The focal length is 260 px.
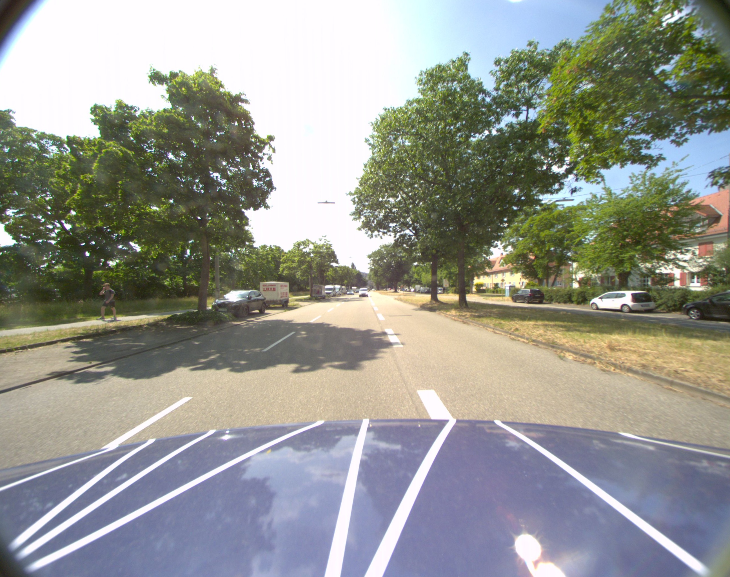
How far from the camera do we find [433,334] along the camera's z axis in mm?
9111

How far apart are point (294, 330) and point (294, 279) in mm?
64914

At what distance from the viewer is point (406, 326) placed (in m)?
11.1

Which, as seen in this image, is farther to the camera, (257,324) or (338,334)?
(257,324)

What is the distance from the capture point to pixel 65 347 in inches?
305

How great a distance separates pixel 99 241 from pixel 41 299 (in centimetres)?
701

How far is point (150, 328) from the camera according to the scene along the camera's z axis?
10.9m

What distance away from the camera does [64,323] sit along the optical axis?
12070mm

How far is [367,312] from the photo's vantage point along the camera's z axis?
17.6 m

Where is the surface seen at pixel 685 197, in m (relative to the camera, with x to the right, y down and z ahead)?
(24.01, -7.04, 19.30)

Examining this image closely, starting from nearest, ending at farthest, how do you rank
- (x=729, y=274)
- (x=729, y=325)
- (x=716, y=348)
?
(x=716, y=348)
(x=729, y=325)
(x=729, y=274)

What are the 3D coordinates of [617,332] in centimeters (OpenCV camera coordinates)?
(773, 126, 789)

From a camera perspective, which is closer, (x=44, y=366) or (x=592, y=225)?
(x=44, y=366)

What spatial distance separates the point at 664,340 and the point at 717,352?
3.54 ft

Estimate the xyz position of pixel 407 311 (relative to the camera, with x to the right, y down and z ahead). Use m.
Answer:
(2.93, 1.42, 18.11)

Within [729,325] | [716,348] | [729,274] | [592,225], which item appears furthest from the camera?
[592,225]

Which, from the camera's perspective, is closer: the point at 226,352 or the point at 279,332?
the point at 226,352

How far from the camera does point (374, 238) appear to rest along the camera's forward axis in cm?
2284

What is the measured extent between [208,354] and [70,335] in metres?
6.05

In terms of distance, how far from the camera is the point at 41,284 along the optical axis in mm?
21928

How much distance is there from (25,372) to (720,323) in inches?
1055

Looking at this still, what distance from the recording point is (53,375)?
18.1ft

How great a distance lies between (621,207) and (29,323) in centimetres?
3569
